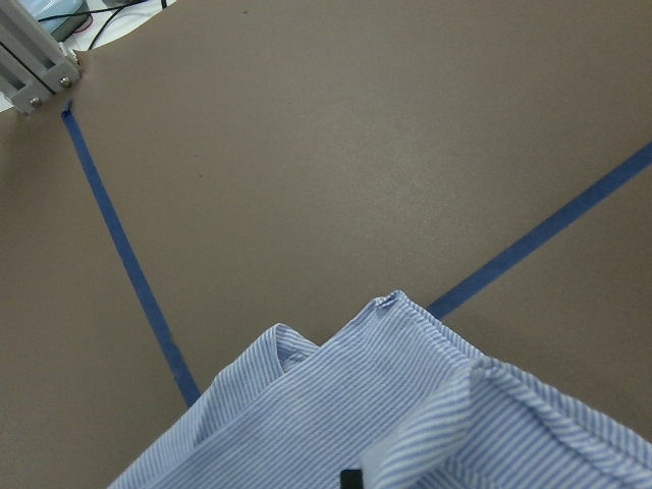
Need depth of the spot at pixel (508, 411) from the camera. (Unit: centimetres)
That's 20.7 centimetres.
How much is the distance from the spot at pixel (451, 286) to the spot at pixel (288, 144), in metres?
Straight line: 0.157 metres.
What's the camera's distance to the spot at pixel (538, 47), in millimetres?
I'd say 317 millimetres.
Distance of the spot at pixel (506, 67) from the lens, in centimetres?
Close to 31.6 centimetres.
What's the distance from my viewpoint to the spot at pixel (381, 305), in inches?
The camera is 10.1 inches from the spot at pixel (381, 305).
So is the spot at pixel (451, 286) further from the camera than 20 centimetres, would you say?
Yes
